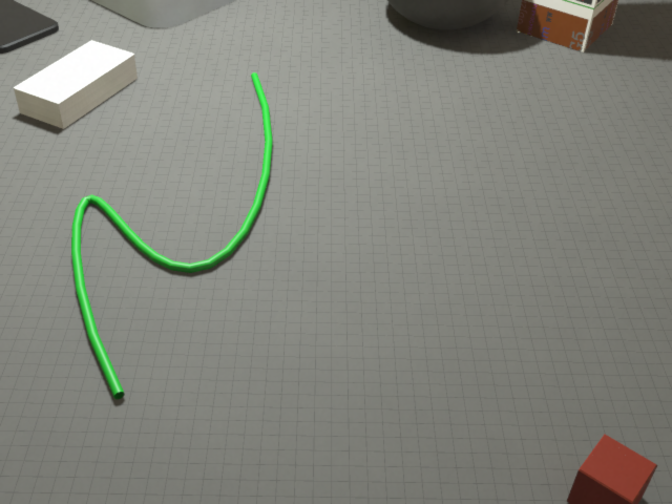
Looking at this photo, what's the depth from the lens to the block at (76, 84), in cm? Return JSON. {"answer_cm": 71}
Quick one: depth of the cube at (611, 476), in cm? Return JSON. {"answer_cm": 43}
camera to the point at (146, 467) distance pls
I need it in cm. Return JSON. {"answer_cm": 46}
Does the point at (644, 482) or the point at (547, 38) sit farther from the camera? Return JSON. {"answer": "point at (547, 38)"}
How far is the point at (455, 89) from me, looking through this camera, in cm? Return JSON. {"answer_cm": 77}
